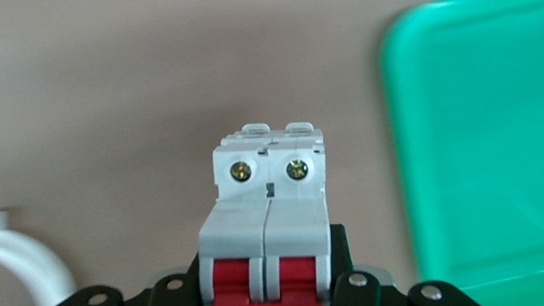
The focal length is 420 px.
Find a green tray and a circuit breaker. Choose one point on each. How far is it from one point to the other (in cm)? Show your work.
Green tray: at (517, 158), depth ≈ 31.6 cm
Circuit breaker: at (267, 238), depth ≈ 11.3 cm
Offset across the image ≈ 17.3 cm
Depth offset = 31.6 − 11.3 = 20.3 cm
Total distance = √(offset across the image² + depth offset²) = √(17.3² + 20.3²) = 26.7 cm
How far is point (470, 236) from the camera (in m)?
0.330
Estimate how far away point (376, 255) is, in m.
0.330
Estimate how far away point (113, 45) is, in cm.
28.2
